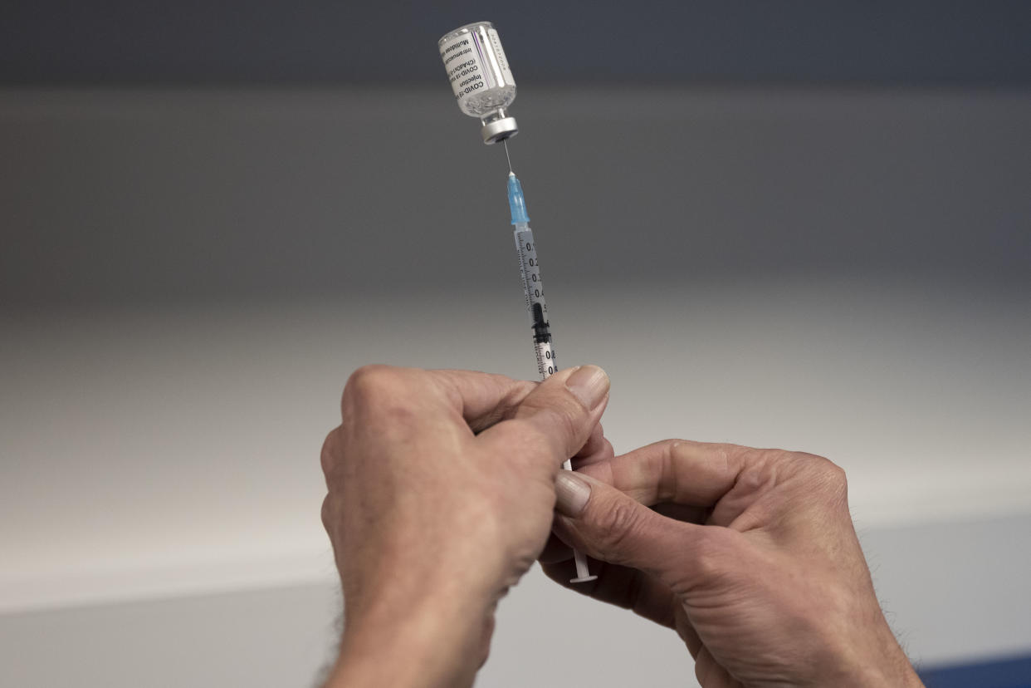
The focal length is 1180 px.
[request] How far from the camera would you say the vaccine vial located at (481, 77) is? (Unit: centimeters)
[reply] Approx. 42.2 centimeters.
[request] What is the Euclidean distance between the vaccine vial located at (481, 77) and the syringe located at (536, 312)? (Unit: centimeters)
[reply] Approx. 9.5 centimeters.
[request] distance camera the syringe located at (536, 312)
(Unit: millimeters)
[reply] Approx. 464 millimeters.
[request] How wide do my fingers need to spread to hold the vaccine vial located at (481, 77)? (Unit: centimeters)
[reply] Approx. 2.2 centimeters.
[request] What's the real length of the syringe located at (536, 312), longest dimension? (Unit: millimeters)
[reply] Approx. 174 millimeters.
